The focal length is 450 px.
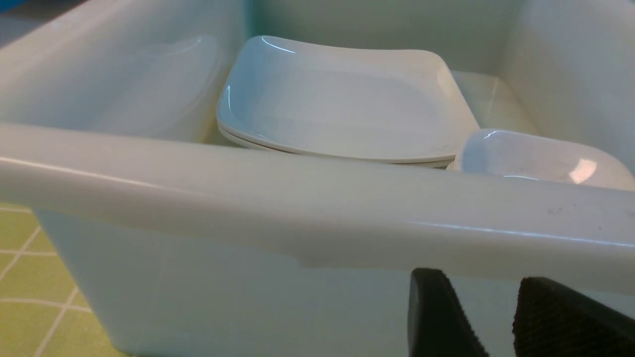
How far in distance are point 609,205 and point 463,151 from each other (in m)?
0.21

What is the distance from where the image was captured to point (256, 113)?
421 millimetres

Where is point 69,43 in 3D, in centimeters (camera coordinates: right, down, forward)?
(-11.8, -6.6, 21.2)

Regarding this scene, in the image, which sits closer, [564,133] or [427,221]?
[427,221]

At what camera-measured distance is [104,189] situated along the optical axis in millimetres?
122

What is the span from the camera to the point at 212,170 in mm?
128

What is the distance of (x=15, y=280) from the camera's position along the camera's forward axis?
0.926 feet

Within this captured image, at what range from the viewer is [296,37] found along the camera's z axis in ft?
1.87

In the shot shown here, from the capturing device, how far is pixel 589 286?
120 mm

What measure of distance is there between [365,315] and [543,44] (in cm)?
43.4

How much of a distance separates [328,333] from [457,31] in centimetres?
48.2

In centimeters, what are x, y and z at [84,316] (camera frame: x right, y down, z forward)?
(-13.9, 7.8, 26.6)

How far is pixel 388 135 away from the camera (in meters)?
0.42

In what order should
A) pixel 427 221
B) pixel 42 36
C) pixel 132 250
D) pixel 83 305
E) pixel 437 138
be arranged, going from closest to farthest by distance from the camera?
pixel 427 221 < pixel 132 250 < pixel 42 36 < pixel 83 305 < pixel 437 138

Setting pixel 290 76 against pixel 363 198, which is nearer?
pixel 363 198

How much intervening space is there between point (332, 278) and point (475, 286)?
0.155 feet

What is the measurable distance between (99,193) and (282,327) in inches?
3.83

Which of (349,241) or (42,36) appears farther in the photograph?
(42,36)

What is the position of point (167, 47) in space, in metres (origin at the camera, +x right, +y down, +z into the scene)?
(-0.107, -0.096, 0.317)

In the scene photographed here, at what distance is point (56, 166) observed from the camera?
124 mm

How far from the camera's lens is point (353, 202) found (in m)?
0.12

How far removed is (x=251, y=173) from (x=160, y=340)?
13.7 cm

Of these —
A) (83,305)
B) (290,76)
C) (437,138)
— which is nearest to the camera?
(83,305)
